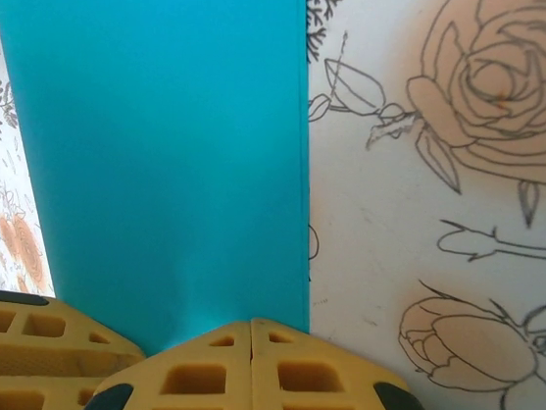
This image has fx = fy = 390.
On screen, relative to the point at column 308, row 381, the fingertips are higher.
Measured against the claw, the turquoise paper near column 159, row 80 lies left.
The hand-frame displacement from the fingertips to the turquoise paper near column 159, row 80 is 0.020 m to the left, 0.058 m up and 0.017 m forward.
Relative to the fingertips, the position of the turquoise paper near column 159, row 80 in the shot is higher.
